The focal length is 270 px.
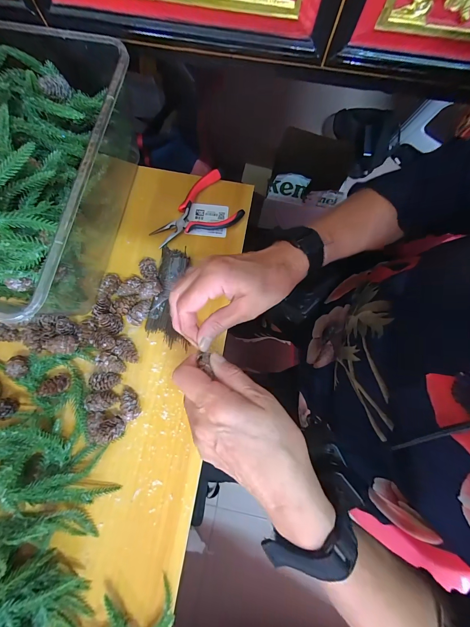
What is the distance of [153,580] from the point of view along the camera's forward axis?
31.5 centimetres

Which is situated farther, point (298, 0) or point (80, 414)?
point (80, 414)

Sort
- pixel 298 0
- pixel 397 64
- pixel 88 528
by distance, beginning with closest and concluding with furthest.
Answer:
pixel 298 0, pixel 397 64, pixel 88 528

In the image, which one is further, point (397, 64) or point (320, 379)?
point (320, 379)

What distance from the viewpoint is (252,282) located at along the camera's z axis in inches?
9.07

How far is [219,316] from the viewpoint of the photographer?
9.64 inches

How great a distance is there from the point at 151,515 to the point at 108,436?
0.347 ft

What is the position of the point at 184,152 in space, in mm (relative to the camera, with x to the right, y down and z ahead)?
(-116, -364, 565)

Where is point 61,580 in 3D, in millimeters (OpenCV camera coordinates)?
(-185, 280, 297)

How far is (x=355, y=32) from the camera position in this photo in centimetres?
22.4

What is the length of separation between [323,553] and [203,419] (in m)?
0.113

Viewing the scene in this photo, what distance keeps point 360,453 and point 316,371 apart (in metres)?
0.099

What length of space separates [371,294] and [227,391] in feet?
0.701

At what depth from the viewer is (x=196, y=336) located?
24.4 centimetres

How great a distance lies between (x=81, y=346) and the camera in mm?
326

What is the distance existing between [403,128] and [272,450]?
114.5 centimetres

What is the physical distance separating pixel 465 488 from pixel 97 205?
436 millimetres

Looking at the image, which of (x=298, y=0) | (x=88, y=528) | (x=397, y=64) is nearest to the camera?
(x=298, y=0)

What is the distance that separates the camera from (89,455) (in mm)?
322

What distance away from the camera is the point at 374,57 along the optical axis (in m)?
0.239

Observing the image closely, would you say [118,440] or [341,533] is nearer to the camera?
[341,533]

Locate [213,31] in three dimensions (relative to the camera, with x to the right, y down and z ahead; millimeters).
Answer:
(-21, -270, 233)

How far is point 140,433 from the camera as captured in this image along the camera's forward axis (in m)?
0.331
